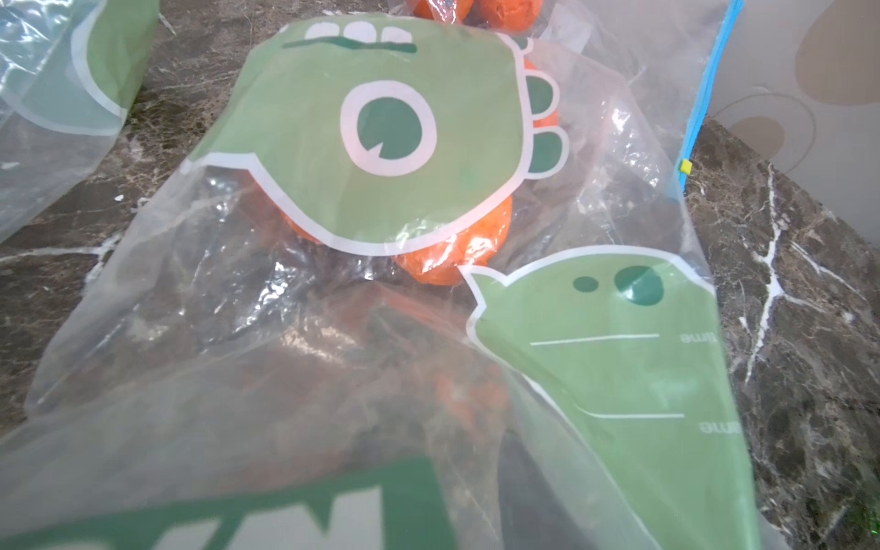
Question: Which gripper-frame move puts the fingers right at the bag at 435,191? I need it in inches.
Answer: Left by 0.0 inches, up by 2.2 inches and forward by 3.1 inches.

